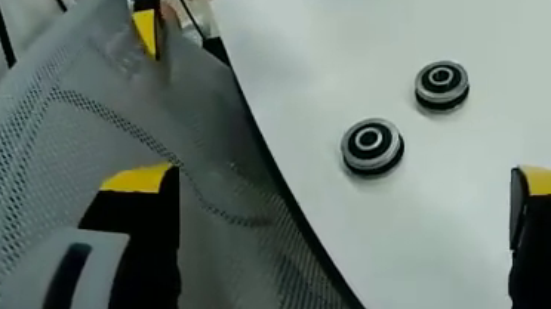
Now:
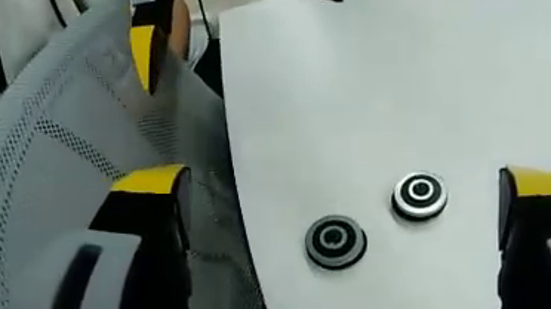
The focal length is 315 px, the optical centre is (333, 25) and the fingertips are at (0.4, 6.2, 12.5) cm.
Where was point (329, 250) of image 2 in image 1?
[366, 152]
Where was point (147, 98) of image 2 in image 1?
[157, 66]
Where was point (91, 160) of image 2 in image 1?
[112, 121]
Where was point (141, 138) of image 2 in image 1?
[158, 101]
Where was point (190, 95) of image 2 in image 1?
[197, 65]
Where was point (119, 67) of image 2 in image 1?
[127, 42]
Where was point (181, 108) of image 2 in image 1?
[191, 77]
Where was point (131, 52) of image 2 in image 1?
[136, 29]
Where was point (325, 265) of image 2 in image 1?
[363, 170]
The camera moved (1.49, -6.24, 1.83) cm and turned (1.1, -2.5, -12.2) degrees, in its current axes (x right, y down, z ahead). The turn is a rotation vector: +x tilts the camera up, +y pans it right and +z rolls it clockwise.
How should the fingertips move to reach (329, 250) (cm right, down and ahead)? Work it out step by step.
Match in image 1: (366, 152)
Lens distortion: too large to triangulate
Estimated depth ≈ 17.6 cm
Right of the camera ≈ -0.3 cm
Down from the camera ≈ 15.4 cm
From the fingertips = (right, down, depth) − fingertips = (-0.3, 15.4, 17.6) − (0.4, 6.2, 12.5) = (-0.7, 9.2, 5.1) cm
Is that point where the fingertips would close? no
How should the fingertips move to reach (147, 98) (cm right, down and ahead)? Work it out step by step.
Match in image 1: (157, 66)
Lens distortion: too large to triangulate
Estimated depth ≈ 25.8 cm
Right of the camera ≈ -17.8 cm
Down from the camera ≈ 7.0 cm
From the fingertips = (right, down, depth) − fingertips = (-17.8, 7.0, 25.8) − (0.4, 6.2, 12.5) = (-18.2, 0.8, 13.3) cm
Is that point where the fingertips would close? no
